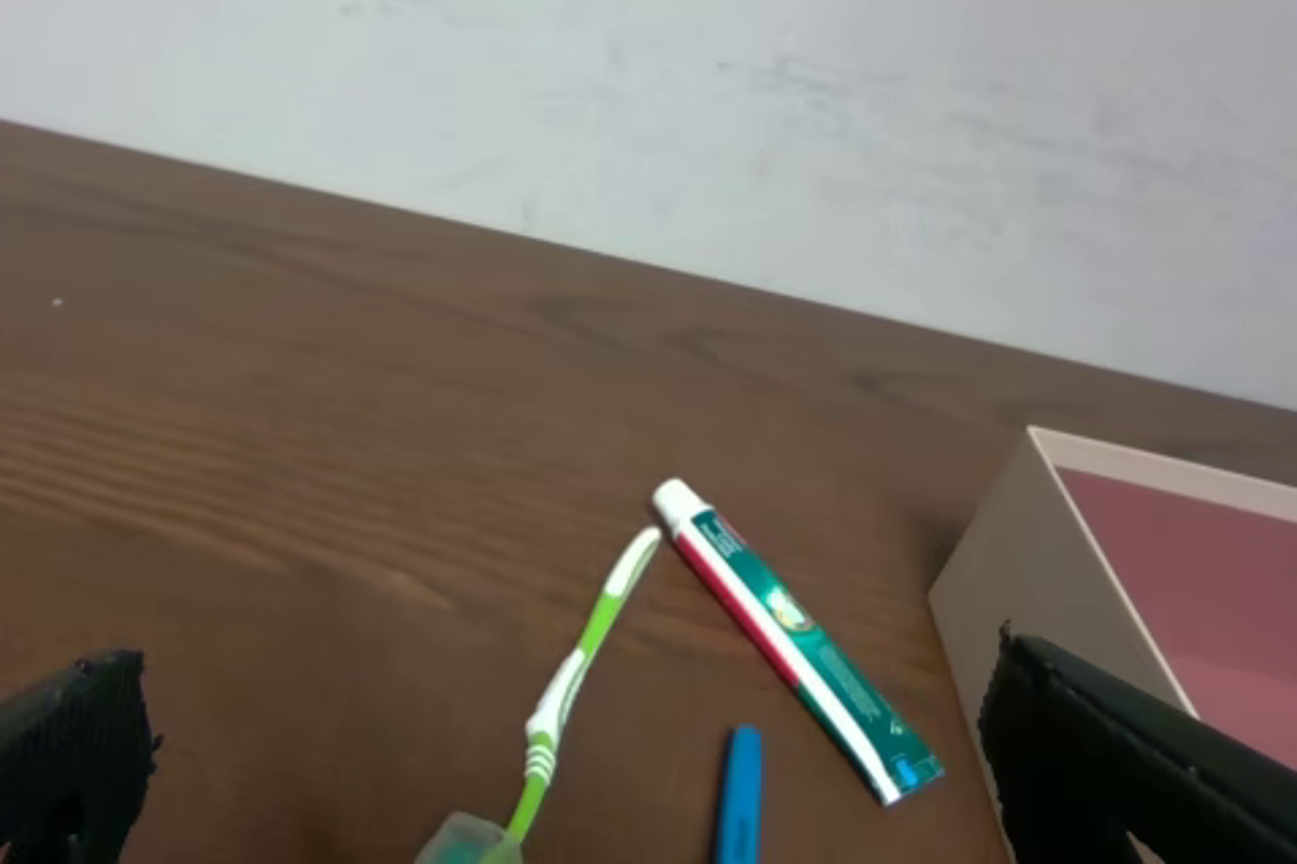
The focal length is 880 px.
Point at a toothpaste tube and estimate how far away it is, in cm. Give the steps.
Location: (878, 740)
Edges: (656, 490), (916, 788)
Span in pixels = sqrt((916 - 656)^2 + (788 - 490)^2) = 395 px
True span ≈ 14.3 cm
Distance = focal length * true span / span in pixels = 880 * 14.3 / 395 = 31.9 cm
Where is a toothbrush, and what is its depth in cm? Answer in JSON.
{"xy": [548, 724], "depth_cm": 27.7}
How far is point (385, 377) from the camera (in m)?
0.440
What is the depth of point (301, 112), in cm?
59.9
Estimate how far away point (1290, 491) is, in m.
0.329
